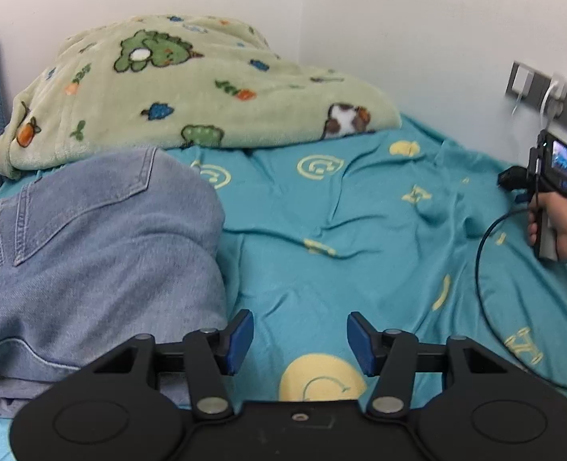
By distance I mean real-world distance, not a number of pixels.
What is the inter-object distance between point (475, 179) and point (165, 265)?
0.498m

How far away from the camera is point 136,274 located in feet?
0.493

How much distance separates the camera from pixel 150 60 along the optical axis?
48.7 centimetres

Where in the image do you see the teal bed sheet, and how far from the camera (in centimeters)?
(354, 233), 33.6 centimeters

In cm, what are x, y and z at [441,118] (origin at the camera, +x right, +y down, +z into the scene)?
(39.2, -28.9, 63.7)

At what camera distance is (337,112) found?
0.512 meters

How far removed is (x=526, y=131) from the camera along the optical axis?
43.2 cm

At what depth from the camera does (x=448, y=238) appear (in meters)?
0.311

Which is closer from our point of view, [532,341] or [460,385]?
[460,385]

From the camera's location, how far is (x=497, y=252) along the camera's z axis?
29.8cm

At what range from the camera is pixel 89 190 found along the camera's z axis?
20.3 centimetres

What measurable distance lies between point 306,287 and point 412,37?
74.4 cm

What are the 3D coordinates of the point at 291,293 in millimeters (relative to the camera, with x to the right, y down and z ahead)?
(6, 54, 251)

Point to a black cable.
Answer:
(480, 300)

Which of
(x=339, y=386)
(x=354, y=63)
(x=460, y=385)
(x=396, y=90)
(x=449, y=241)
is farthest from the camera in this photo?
(x=354, y=63)

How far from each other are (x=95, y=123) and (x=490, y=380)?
0.588 meters

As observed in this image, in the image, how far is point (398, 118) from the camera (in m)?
0.558

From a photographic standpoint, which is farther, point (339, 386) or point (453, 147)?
point (453, 147)

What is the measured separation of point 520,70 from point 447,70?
20.2cm

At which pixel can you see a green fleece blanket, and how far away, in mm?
(182, 90), 482 mm
